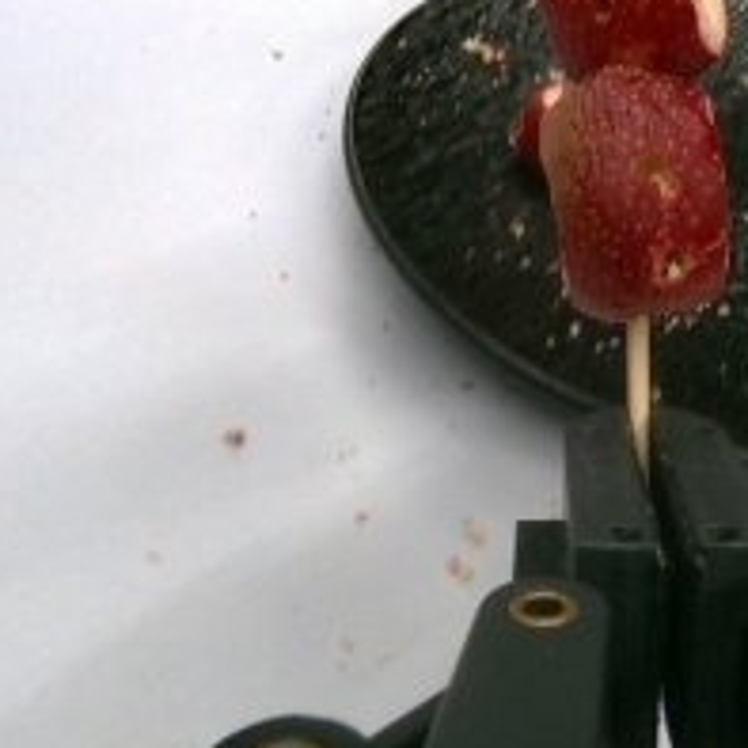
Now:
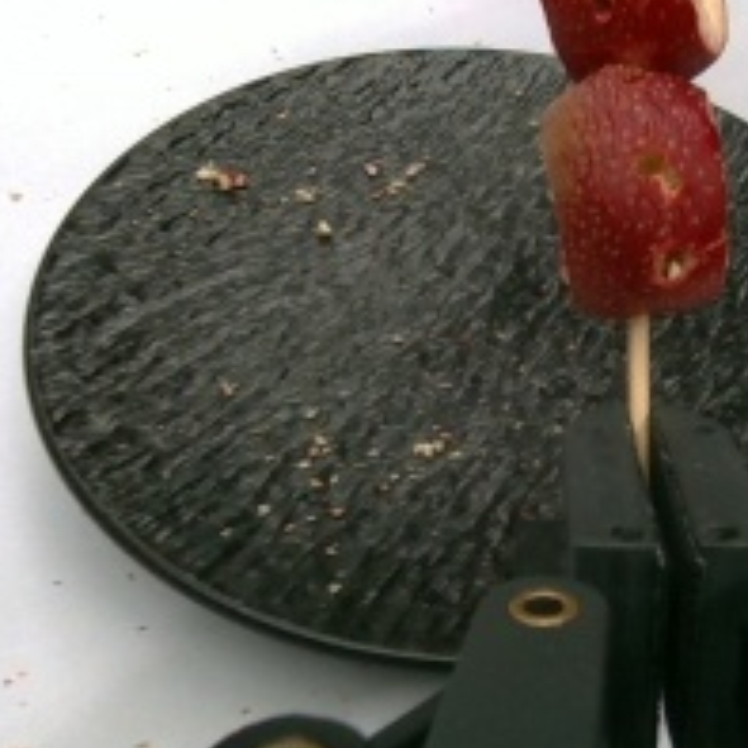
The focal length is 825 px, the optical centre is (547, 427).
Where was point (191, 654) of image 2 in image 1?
[499, 452]
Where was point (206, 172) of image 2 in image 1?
[472, 44]
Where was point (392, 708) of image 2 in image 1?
hidden
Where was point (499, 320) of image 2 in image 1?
[742, 204]
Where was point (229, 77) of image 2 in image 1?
out of view
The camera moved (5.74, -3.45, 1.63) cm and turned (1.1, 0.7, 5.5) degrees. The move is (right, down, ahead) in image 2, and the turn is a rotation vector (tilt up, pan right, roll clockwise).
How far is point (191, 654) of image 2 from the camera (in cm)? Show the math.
In image 1: (499, 452)
Lens distortion: small
With the camera's turn undone = (499, 452) rotated by (-1.1, -0.7, -5.5) degrees = (492, 473)
Disparity in x = 492 - 191 = 301 px
Pixels from centre = 492 - 547 = -55 px
Depth = (focal length * move right - pixels from centre * move ahead) / disparity = (825 * 5.74 - (-55) * 1.63) / 301 = (4735.5 - (-89.65)) / 301 = 4825.15 / 301 = 16.0 cm
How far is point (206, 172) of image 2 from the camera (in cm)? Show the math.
In image 1: (472, 44)
Lens distortion: small
With the camera's turn undone = (472, 44) rotated by (-1.1, -0.7, -5.5) degrees = (427, 72)
Disparity in x = 427 - 206 = 221 px
Pixels from centre = 427 - 547 = -120 px
Depth = (focal length * move right - pixels from centre * move ahead) / disparity = (825 * 5.74 - (-120) * 1.63) / 221 = (4735.5 - (-195.6)) / 221 = 4931.1 / 221 = 22.3 cm
